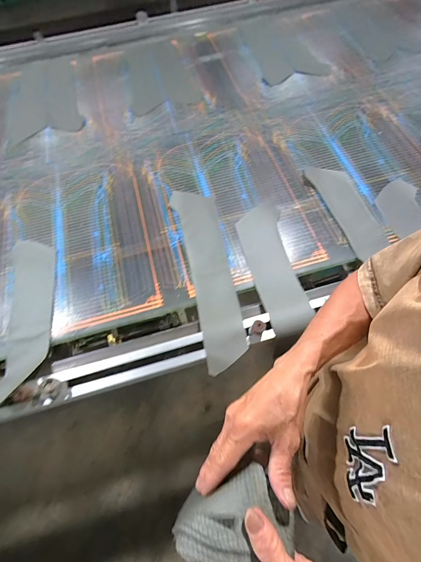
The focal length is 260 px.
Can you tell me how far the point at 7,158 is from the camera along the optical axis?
0.766m

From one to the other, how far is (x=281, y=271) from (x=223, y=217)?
19.7 cm

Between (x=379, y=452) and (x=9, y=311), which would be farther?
(x=9, y=311)

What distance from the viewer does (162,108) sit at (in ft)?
2.788

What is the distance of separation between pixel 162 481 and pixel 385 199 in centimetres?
120.3

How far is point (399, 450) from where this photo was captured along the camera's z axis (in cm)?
20.9

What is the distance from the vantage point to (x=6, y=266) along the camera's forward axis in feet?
2.008

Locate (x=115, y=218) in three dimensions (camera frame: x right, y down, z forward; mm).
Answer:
(-240, -157, 668)

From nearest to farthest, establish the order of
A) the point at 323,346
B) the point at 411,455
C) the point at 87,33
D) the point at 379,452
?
the point at 411,455 → the point at 379,452 → the point at 323,346 → the point at 87,33

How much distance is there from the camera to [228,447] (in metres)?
0.264

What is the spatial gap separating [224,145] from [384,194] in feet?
1.428

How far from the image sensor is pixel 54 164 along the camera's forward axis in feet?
2.482

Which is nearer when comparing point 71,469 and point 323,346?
point 323,346

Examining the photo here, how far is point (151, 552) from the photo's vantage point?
93.7cm

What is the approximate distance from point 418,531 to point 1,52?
5.527 ft

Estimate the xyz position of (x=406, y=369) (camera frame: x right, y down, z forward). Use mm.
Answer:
(153, 69, 205)

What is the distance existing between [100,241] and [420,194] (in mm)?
781

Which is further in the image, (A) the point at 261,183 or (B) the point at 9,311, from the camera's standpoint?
(A) the point at 261,183

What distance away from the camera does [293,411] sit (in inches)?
10.79

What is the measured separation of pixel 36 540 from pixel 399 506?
4.245 ft

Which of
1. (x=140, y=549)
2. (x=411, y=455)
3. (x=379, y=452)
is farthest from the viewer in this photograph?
(x=140, y=549)

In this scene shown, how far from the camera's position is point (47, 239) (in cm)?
64.1

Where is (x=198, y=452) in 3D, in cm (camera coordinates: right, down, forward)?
(-4.9, 68.5, 105.5)
